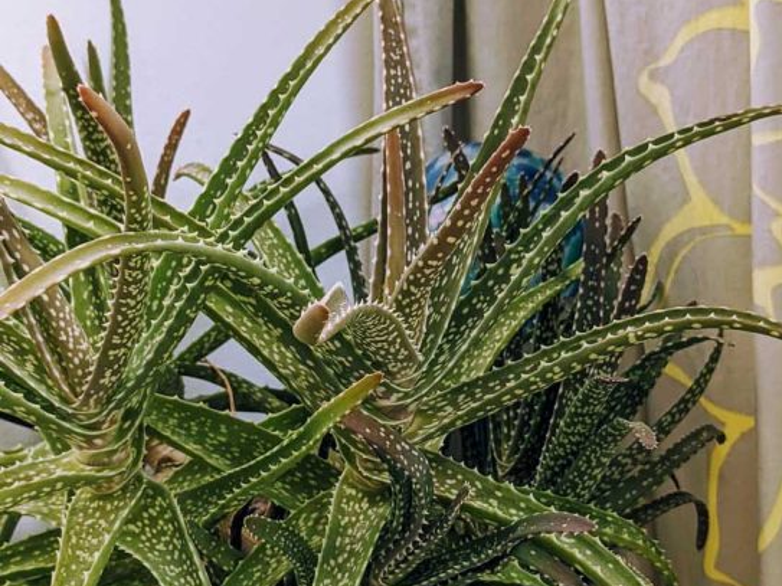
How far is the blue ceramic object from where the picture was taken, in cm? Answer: 102.8
